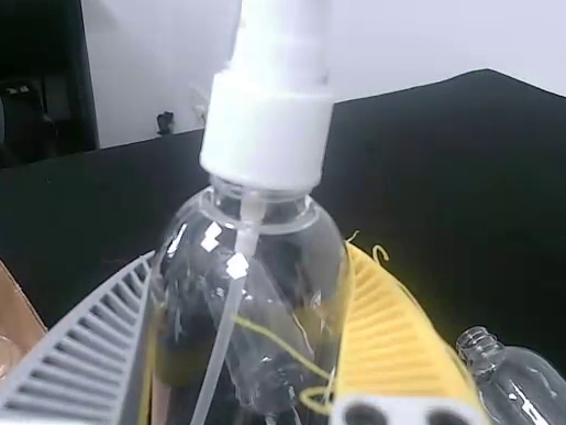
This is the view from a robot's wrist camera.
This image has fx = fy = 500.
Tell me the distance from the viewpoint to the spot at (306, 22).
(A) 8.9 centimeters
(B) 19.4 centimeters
A
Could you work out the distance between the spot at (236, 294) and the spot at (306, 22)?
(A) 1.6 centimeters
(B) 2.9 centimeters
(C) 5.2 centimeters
C
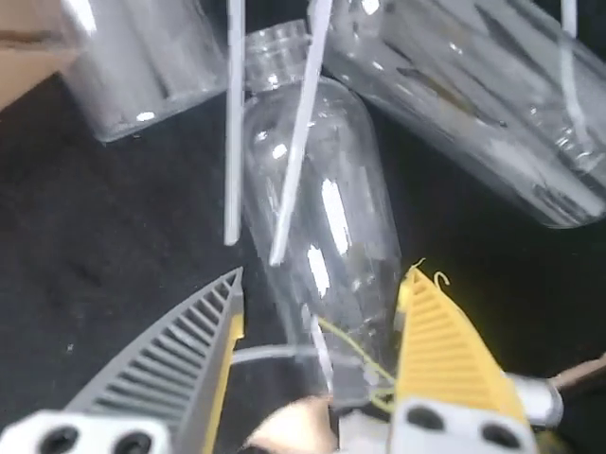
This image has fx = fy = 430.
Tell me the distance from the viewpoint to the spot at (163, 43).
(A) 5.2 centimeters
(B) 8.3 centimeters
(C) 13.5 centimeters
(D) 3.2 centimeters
C
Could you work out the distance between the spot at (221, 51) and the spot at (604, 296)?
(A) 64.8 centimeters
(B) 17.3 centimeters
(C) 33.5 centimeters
B
